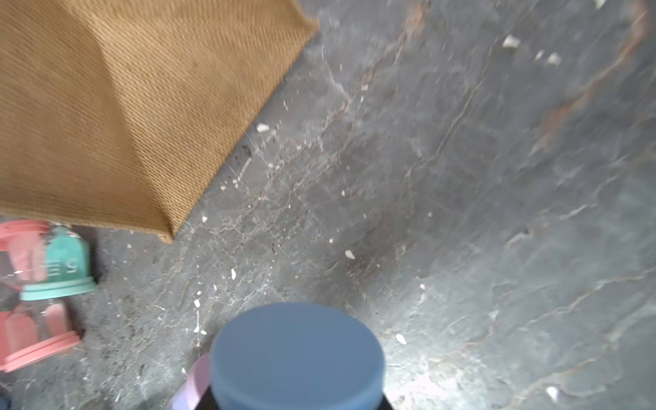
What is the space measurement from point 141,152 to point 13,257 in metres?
0.148

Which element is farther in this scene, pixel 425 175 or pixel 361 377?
pixel 425 175

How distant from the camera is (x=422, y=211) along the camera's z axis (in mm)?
182

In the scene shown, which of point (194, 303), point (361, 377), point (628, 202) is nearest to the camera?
point (361, 377)

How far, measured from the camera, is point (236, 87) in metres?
0.180

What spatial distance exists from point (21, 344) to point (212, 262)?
0.156m

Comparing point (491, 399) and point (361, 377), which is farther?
point (491, 399)

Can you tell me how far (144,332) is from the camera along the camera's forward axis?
0.664ft

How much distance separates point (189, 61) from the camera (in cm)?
15.9

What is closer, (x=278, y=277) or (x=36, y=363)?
(x=278, y=277)

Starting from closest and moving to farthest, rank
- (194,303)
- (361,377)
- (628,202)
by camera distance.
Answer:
(361,377) → (628,202) → (194,303)

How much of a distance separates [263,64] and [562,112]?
0.591 feet

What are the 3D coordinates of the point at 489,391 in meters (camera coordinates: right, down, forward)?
(0.092, 0.100, 0.168)

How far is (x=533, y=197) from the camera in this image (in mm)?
173

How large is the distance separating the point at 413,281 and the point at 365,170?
7.2cm

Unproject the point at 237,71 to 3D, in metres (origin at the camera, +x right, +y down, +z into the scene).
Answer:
(-0.059, -0.080, 0.176)

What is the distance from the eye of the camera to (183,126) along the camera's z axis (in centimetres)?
17.3

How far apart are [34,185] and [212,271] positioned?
0.113 metres

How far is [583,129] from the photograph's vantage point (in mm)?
173

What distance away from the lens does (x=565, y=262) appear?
0.552 feet

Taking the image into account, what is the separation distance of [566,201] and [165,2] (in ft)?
0.783

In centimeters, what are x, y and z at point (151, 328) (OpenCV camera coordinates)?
(-13.9, 9.0, 20.2)

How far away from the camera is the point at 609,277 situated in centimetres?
16.5
